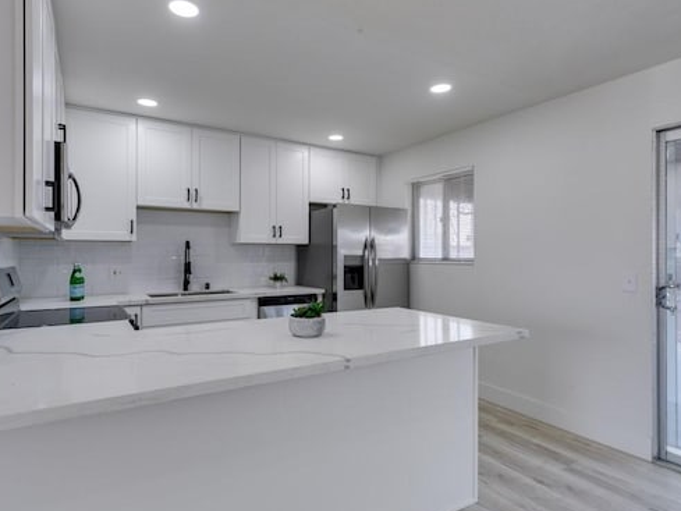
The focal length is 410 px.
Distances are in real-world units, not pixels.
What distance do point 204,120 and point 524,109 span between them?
2.68m

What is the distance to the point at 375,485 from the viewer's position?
1760 millimetres

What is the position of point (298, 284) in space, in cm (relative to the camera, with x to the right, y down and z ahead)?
(-47, 32, 451)

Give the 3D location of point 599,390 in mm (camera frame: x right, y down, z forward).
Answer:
(1756, 918, 2886)

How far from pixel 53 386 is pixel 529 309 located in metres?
3.20

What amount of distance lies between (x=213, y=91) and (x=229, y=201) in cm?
117

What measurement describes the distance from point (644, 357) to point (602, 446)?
2.23 ft

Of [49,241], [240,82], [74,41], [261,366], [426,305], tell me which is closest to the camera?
[261,366]

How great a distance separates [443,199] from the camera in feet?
13.8

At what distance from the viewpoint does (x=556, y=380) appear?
10.3ft

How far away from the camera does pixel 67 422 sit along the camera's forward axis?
1121 mm

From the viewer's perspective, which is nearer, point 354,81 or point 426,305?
point 354,81

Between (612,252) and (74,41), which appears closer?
(74,41)

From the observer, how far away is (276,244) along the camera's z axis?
4.31m

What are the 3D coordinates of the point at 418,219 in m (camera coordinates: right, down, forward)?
(0.84, -0.40, 4.50)

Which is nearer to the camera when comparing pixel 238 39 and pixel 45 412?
pixel 45 412

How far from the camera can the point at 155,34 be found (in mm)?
2100

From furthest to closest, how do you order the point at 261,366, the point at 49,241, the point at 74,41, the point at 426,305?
the point at 426,305
the point at 49,241
the point at 74,41
the point at 261,366

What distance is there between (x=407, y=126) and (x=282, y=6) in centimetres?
205

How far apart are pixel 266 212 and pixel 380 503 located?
2850 mm

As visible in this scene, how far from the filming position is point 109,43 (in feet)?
7.17

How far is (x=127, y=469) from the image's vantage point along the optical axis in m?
1.21

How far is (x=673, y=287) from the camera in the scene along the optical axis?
8.64ft
